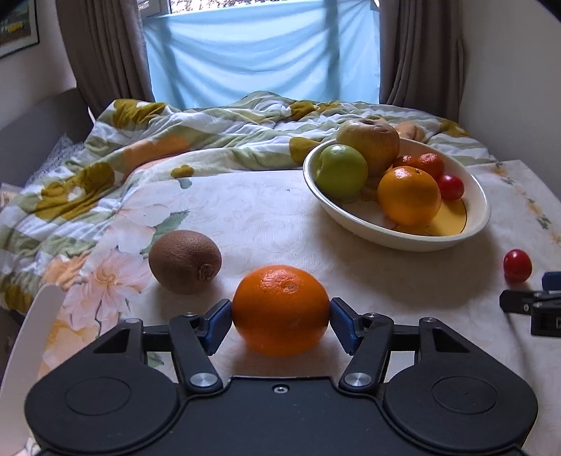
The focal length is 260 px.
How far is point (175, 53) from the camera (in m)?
1.090
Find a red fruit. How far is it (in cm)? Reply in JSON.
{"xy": [451, 186], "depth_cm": 23.1}
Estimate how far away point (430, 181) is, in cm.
19.2
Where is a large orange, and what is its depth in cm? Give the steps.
Location: (279, 304)
Endpoints: (231, 310), (329, 310)
Span in the image = 329 - 231 = 98 px
Physical span ≈ 5.2 cm
Depth = focal length × physical span / span in the image = 260 × 5.2 / 98 = 13.8 cm
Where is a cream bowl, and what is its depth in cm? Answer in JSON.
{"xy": [478, 208], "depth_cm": 20.5}
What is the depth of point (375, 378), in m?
0.061
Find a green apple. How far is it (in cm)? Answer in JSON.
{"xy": [342, 174], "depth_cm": 22.4}
